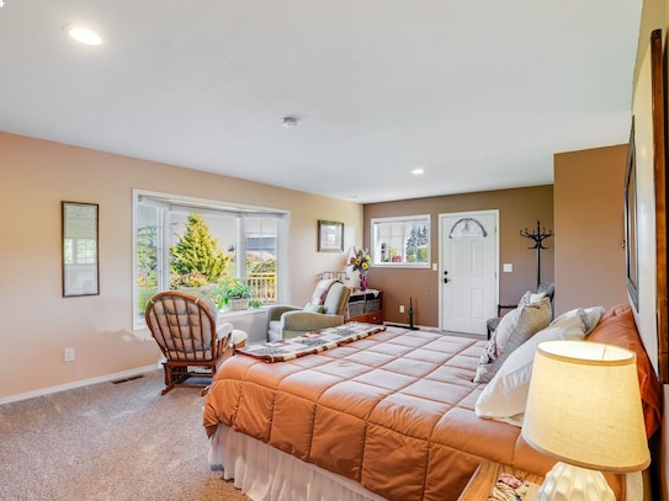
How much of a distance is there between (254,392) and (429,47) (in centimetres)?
207

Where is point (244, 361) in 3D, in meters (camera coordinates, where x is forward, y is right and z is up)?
(2.33, -0.55, -0.68)

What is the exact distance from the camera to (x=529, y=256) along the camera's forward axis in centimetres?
571

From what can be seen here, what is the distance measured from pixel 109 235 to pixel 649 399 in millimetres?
4396

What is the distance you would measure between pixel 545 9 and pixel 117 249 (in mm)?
4140

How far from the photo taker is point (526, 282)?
5706 millimetres

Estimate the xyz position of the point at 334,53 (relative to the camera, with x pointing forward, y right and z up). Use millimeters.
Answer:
(2051, 1, 1065)

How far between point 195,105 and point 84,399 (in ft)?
9.06

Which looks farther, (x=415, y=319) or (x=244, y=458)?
(x=415, y=319)

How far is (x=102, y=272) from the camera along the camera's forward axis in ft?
12.8

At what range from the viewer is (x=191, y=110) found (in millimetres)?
2837

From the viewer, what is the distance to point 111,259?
3.98 meters

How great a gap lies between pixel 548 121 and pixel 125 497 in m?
3.84

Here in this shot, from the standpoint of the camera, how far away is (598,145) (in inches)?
143

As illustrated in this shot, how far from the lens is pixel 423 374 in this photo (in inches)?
83.2

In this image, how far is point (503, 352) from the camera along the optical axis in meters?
1.91

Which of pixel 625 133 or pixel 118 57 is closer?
pixel 118 57

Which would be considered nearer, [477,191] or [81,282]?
[81,282]

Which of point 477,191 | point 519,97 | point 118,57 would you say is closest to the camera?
point 118,57

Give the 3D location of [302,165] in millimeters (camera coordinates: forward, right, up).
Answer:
(4453, -374, 998)

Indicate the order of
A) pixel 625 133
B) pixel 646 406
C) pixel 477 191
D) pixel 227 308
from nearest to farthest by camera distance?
pixel 646 406 → pixel 625 133 → pixel 227 308 → pixel 477 191

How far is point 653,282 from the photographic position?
1.06 metres

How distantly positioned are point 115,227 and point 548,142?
4434mm
